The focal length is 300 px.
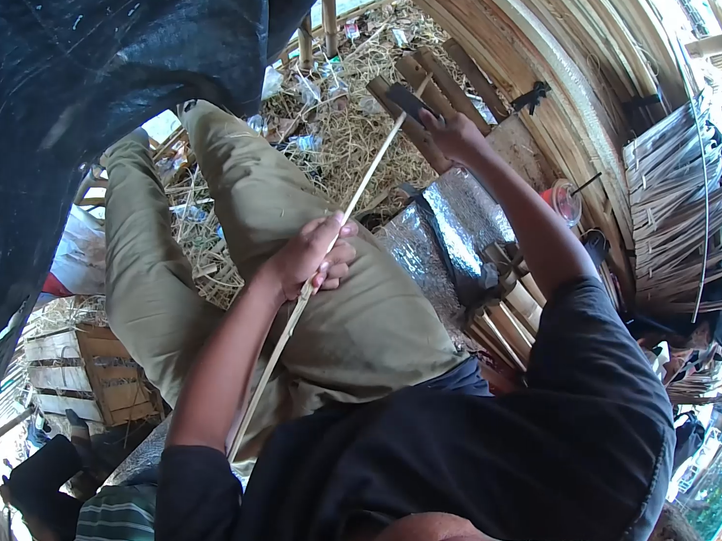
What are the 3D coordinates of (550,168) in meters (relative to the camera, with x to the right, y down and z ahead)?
(0.450, -0.240, 0.578)

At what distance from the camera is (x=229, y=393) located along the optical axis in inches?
12.26

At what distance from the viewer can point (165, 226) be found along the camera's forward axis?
1.659 ft

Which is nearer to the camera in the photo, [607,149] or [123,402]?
[607,149]

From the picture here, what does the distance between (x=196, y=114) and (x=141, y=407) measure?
106.3cm

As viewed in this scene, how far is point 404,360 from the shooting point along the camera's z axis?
378mm

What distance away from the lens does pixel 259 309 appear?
0.35 meters

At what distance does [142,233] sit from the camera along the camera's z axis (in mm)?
433

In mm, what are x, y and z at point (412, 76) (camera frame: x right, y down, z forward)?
(106, -393, 513)

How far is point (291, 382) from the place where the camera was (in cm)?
40.1

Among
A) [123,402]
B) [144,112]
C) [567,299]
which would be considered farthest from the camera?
[123,402]

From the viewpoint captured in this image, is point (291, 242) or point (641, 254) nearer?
point (291, 242)

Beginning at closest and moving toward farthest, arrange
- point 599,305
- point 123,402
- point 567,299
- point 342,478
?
point 342,478
point 599,305
point 567,299
point 123,402

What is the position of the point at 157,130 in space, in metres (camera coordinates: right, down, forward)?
(-0.919, -0.626, 1.012)

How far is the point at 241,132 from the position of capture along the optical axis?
46.0 centimetres

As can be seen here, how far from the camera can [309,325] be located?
0.39 m

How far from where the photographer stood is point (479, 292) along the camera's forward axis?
57.7cm

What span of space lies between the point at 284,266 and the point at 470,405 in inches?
10.31

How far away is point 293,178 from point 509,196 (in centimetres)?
34.8

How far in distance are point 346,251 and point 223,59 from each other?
33.7 cm

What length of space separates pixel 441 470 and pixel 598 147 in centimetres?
66.1

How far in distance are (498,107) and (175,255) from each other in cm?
74.8
